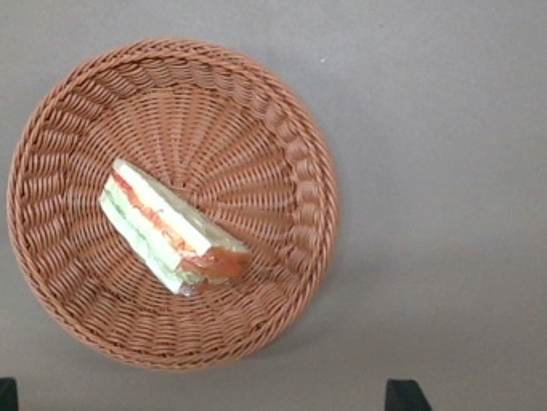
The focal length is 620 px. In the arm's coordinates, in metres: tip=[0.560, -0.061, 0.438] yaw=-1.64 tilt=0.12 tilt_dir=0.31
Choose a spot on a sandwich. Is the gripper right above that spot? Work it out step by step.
Sandwich: at (193, 257)
Where the gripper would land: (258, 221)
Error right in the image ~ -0.047 m
Error up in the image ~ -0.015 m
Image right, in the arm's axes = (cos(yaw), sin(yaw)) = (cos(-1.64), sin(-1.64)) = (-0.069, -0.998)
Image up, in the arm's axes = (-sin(yaw), cos(yaw)) = (0.998, -0.069)
Move = error right * image right + error up * image up = -0.047 * (-0.069, -0.998) + (-0.015) * (0.998, -0.069) = (-0.012, 0.048) m
Goal = tip + move = (0.560, -0.061) + (-0.012, 0.048) = (0.548, -0.013) m
Distance to move = sqrt((-0.012)**2 + 0.048**2) = 0.049 m
Lined up (within 0.02 m)? 0.049 >= 0.02, so no
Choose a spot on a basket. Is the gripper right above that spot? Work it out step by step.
Basket: at (190, 109)
Where the gripper would land: (258, 221)
Error right in the image ~ -0.061 m
Error up in the image ~ 0.105 m
Image right, in the arm's axes = (cos(yaw), sin(yaw)) = (cos(-1.64), sin(-1.64)) = (-0.069, -0.998)
Image up, in the arm's axes = (-sin(yaw), cos(yaw)) = (0.998, -0.069)
Move = error right * image right + error up * image up = -0.061 * (-0.069, -0.998) + 0.105 * (0.998, -0.069) = (0.109, 0.054) m
Goal = tip + move = (0.560, -0.061) + (0.109, 0.054) = (0.669, -0.007) m
Distance to move = sqrt(0.109**2 + 0.054**2) = 0.122 m
Lined up (within 0.02 m)? 0.122 >= 0.02, so no
